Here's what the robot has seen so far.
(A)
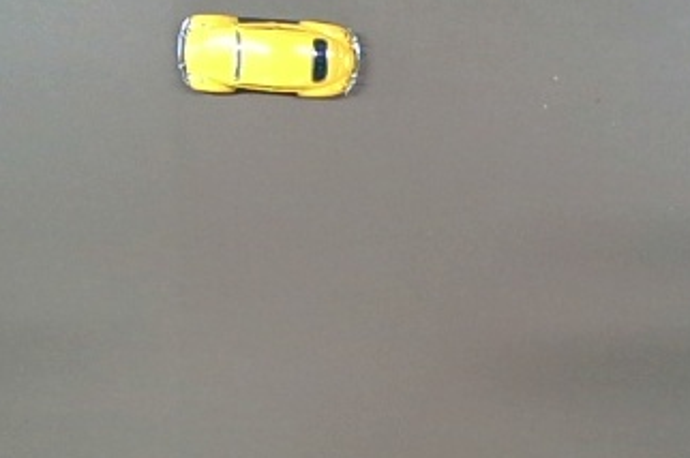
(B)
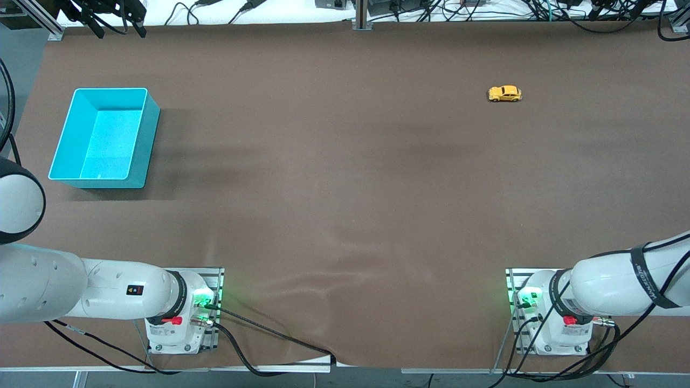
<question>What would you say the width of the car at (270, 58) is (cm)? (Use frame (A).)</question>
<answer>4.4</answer>
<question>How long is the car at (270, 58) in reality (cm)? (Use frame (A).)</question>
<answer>11.4</answer>
